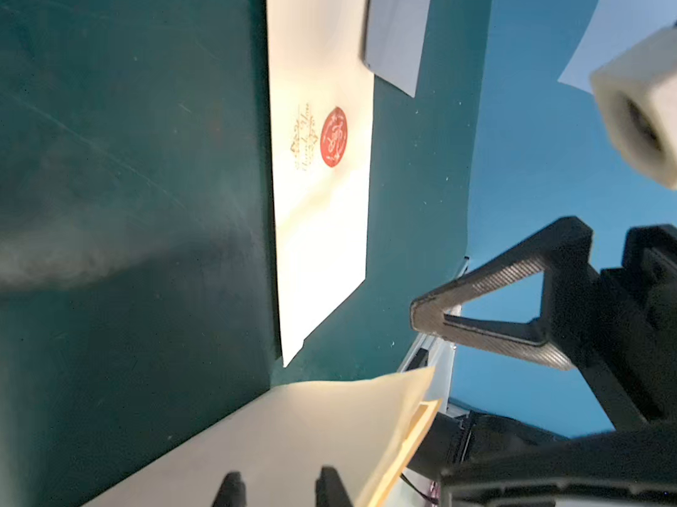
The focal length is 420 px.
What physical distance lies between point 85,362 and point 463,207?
529mm

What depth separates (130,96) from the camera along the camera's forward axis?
0.386 ft

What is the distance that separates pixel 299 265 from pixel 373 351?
17.3cm

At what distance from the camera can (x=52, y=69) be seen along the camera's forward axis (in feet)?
0.318

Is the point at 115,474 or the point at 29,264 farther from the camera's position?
the point at 115,474

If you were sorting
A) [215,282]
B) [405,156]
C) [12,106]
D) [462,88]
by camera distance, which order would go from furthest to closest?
[462,88] → [405,156] → [215,282] → [12,106]

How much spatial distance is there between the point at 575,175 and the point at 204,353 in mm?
542

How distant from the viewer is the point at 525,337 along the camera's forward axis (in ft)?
0.665

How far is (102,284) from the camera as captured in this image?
0.408 ft

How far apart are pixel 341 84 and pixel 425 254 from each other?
268 mm

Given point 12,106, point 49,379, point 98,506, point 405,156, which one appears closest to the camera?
point 12,106

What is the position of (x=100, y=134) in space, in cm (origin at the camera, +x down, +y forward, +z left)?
(-3.2, 11.2, 6.9)

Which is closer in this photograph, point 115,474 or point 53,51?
point 53,51

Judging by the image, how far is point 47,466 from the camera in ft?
0.399

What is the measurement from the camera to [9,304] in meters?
0.101

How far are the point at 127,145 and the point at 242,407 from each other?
13.9 cm

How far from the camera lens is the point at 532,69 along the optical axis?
0.525 m

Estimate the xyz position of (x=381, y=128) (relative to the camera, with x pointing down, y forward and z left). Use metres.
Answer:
(-0.079, 0.287, -0.027)

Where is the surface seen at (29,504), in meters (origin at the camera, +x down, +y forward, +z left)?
(0.071, 0.119, 0.094)

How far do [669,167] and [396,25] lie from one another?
0.663 ft

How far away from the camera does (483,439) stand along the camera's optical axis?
1.436 ft

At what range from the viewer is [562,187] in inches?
22.85

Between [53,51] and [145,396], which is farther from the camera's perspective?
[145,396]
